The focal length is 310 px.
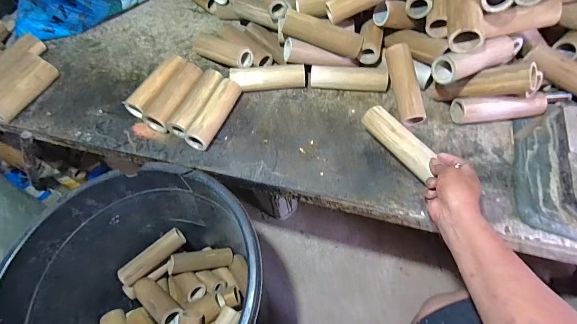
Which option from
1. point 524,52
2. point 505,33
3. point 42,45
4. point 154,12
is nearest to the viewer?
point 505,33

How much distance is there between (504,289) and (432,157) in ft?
0.769

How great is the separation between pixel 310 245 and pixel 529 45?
2.669 feet

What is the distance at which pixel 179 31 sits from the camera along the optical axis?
0.940 meters

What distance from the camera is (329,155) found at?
65.1 cm

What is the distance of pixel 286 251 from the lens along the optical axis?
42.01 inches

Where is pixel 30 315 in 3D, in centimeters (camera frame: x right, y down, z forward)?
(-50.5, 30.1, 60.6)

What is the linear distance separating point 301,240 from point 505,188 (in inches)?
26.28

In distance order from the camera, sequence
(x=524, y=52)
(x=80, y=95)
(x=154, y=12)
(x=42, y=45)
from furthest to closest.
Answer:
(x=154, y=12) > (x=42, y=45) > (x=80, y=95) > (x=524, y=52)

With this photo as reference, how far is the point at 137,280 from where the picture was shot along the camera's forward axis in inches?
32.62

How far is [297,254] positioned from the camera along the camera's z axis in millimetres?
1060

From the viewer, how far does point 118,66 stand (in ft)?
2.827

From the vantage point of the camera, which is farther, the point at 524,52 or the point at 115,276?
the point at 115,276

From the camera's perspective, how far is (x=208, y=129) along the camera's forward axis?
0.661 meters

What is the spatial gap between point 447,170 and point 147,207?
2.253ft

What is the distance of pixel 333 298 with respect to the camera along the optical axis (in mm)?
974

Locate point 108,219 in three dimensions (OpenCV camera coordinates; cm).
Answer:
(-42.7, 13.8, 73.4)

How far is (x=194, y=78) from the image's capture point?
73.4 centimetres

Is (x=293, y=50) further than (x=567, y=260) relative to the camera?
Yes

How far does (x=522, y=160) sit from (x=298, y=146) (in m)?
0.448

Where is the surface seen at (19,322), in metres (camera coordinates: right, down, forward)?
(-0.504, 0.301, 0.580)

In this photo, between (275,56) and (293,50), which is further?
(275,56)

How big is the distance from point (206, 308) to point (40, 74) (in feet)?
2.371
